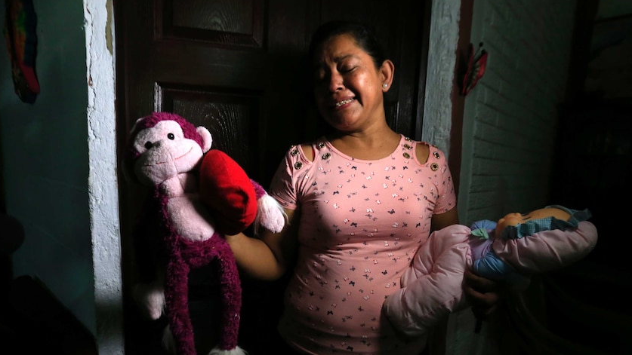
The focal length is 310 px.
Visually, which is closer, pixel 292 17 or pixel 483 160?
pixel 292 17

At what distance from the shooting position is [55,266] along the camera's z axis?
1049 mm

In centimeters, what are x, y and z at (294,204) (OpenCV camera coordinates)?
(-6, 7, 80)

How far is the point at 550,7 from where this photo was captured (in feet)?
7.07

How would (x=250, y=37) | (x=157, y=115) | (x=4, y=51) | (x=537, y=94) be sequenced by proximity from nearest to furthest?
(x=157, y=115) < (x=250, y=37) < (x=4, y=51) < (x=537, y=94)

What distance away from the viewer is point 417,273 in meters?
0.78

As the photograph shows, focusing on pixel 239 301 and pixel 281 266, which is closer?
pixel 239 301

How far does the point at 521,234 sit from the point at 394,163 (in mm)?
323

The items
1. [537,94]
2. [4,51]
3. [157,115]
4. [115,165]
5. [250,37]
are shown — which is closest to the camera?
[157,115]

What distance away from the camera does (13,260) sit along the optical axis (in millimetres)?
1584

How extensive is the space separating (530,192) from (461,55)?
5.46 feet

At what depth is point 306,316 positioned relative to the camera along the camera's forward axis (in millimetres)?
773

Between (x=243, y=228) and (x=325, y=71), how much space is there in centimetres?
49

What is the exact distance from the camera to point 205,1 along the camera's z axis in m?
0.88

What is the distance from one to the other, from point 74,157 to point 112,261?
30 cm

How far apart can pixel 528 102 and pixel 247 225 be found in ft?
7.18

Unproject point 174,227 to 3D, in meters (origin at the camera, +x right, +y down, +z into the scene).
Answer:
(-0.23, 0.08, 0.51)

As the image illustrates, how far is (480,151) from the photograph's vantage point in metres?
1.36

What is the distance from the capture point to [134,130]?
1.73 ft

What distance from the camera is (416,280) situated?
2.44 ft

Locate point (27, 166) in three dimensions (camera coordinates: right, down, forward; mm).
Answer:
(-1160, -42, 1257)

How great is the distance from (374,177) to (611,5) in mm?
3155
